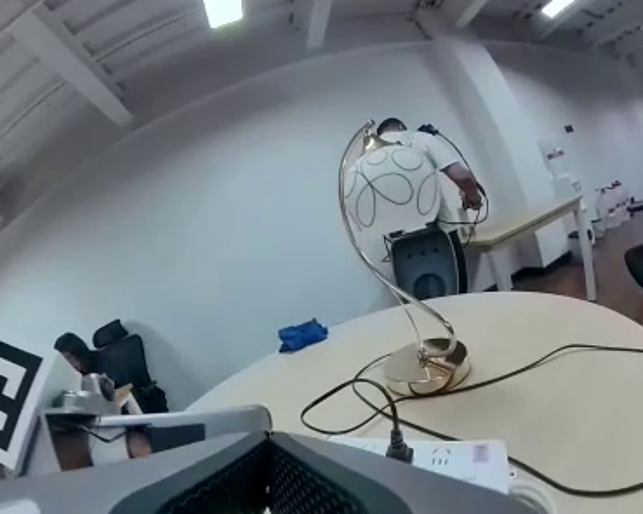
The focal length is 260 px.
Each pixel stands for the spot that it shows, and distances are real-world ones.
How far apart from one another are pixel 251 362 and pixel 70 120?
8.696ft

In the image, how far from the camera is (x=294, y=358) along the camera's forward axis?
712 millimetres

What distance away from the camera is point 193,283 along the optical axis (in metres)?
1.86

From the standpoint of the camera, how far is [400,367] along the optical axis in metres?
0.42

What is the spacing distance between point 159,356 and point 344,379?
6.366 feet

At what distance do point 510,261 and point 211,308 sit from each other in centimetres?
276.3

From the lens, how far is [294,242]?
2.02 metres

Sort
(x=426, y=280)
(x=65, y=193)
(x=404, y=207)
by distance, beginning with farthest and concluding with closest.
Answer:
(x=65, y=193)
(x=426, y=280)
(x=404, y=207)

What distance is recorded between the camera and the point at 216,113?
196.5 centimetres

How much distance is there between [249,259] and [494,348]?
1.76 meters

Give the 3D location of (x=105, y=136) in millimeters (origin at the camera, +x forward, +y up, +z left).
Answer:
(1777, 1147, 1778)

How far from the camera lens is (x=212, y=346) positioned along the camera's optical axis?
1.85m

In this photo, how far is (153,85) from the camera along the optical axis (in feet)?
6.12

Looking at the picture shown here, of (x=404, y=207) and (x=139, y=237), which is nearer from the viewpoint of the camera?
(x=404, y=207)

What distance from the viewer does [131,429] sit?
0.295 feet

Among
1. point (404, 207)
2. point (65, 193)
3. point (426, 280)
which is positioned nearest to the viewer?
point (404, 207)

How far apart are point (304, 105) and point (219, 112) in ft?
2.24

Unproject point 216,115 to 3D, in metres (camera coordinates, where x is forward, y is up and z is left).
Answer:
(1.965, 1.179, 0.799)

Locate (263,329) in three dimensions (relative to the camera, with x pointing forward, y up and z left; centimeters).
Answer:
(193.1, -55.1, 44.4)

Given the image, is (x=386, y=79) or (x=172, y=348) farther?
(x=386, y=79)

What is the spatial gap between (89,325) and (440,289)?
102.85 inches

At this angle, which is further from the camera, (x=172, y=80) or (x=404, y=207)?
(x=172, y=80)

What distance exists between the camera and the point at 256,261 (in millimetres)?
1957
